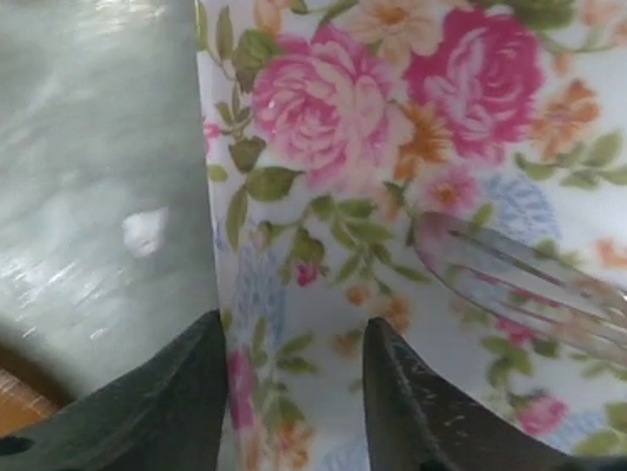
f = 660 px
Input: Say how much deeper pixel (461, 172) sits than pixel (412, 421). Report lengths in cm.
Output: 6.0 centimeters
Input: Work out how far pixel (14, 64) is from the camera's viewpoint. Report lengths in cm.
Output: 13.2 centimeters
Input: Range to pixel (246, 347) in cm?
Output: 15.2 centimeters
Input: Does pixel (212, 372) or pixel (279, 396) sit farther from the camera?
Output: pixel (279, 396)
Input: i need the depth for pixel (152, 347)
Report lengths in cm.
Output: 15.3 centimeters
